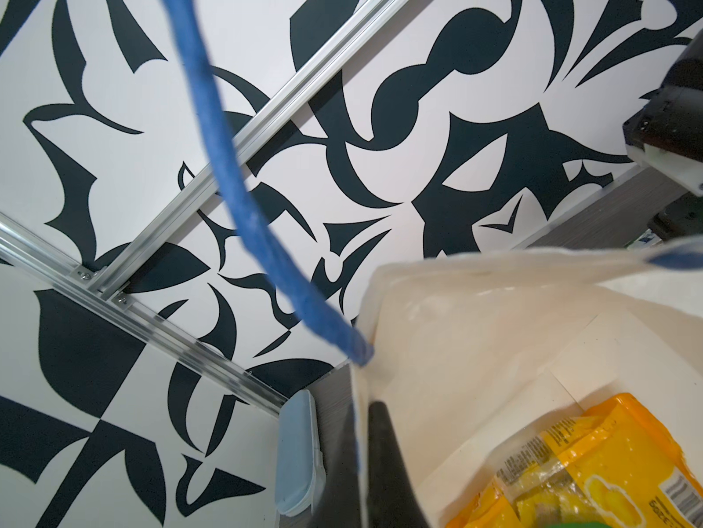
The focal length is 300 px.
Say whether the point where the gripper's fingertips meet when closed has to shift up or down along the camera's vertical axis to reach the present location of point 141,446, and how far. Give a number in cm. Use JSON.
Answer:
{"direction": "down", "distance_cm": 19.1}

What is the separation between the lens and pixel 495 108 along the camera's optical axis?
16.14 inches

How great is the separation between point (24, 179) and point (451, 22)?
57.9cm

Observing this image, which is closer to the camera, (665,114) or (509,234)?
(665,114)

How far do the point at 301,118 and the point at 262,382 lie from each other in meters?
0.482

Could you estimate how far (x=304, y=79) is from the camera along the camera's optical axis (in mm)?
352

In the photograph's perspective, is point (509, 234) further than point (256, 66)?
Yes

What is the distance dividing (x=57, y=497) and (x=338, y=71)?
1.838ft

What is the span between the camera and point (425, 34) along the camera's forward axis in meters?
0.359

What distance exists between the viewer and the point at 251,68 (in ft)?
1.172

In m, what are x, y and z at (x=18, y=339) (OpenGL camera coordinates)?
(-0.417, -0.088, -0.387)

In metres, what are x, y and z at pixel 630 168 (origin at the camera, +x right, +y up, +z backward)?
(0.455, 0.146, -0.458)

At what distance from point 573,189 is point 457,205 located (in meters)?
0.195

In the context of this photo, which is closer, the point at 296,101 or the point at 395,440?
the point at 395,440

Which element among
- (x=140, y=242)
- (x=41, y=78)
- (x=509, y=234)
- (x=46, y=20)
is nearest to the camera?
(x=46, y=20)

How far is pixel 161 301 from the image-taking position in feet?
1.653

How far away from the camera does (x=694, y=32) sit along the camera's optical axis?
377mm

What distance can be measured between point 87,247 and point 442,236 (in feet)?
1.800

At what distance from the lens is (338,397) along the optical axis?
56.0 cm

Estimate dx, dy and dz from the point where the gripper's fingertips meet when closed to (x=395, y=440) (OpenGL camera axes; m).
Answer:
(0.008, 0.004, 0.018)

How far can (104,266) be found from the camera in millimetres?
455

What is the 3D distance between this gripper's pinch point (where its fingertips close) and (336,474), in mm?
30

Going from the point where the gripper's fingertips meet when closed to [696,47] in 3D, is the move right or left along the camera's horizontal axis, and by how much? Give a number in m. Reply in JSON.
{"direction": "right", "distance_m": 0.208}

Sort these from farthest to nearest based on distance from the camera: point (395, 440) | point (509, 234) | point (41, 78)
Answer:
point (509, 234)
point (41, 78)
point (395, 440)

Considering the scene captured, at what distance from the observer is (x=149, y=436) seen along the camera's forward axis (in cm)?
44.2

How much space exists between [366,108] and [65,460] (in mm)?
549

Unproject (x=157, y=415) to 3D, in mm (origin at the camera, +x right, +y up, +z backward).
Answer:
(-293, -213, -462)
